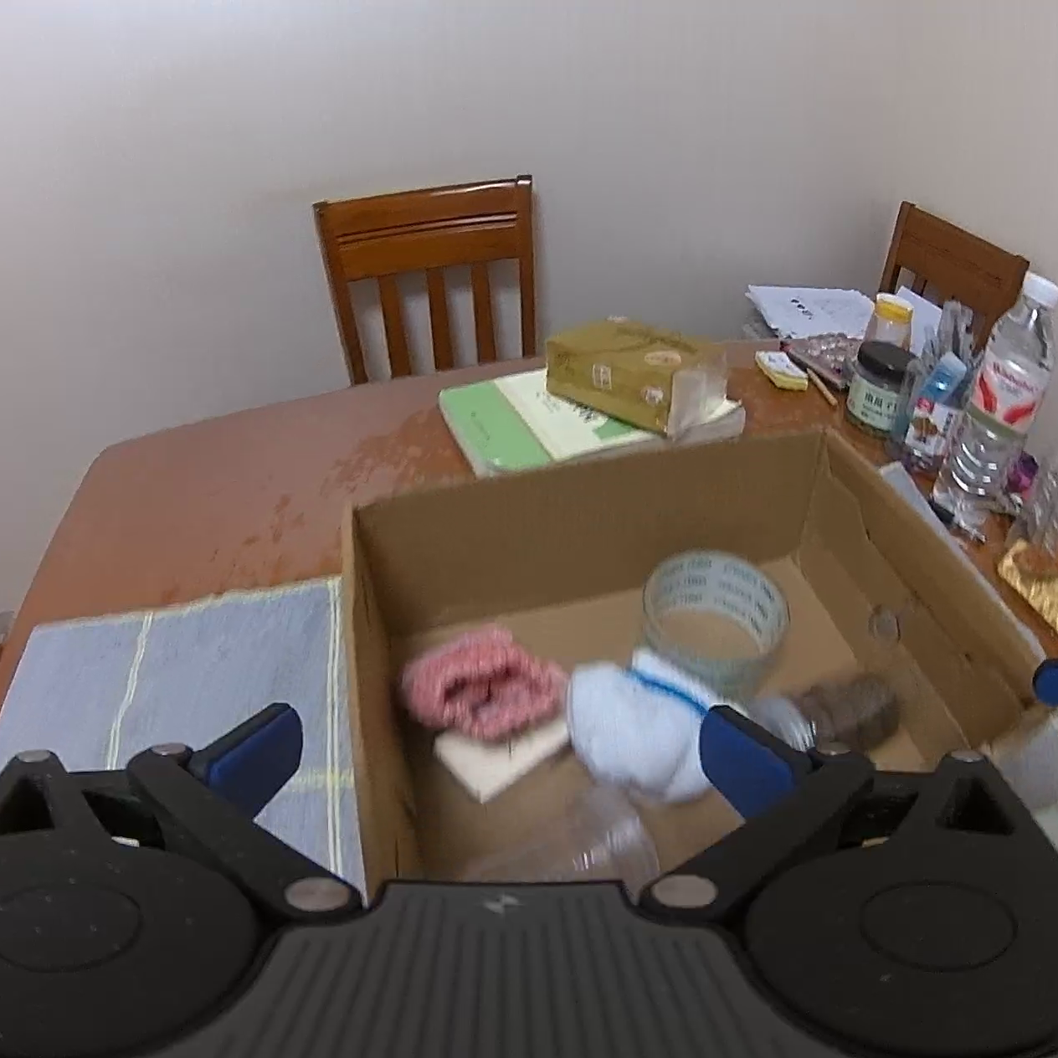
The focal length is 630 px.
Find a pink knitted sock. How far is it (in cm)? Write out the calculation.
Location: (480, 682)
Endpoints: (416, 719), (545, 659)
Size in pixels = √((545 − 416)² + (719 − 659)²) = 142 px
True size ≈ 6.3 cm
Depth = focal length × true size ÷ size in pixels = 630 × 6.3 ÷ 142 = 28.0 cm
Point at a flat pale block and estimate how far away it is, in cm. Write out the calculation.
Location: (508, 756)
Endpoints: (447, 770), (556, 755)
Size in pixels = √((556 − 447)² + (770 − 755)²) = 110 px
True size ≈ 5.3 cm
Depth = focal length × true size ÷ size in pixels = 630 × 5.3 ÷ 110 = 30.4 cm
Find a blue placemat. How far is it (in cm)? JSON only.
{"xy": [172, 662], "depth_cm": 37.0}
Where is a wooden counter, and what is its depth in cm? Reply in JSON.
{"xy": [215, 503], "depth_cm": 50.5}
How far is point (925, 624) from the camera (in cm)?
28.1
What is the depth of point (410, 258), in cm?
100.6
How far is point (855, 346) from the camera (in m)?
0.659
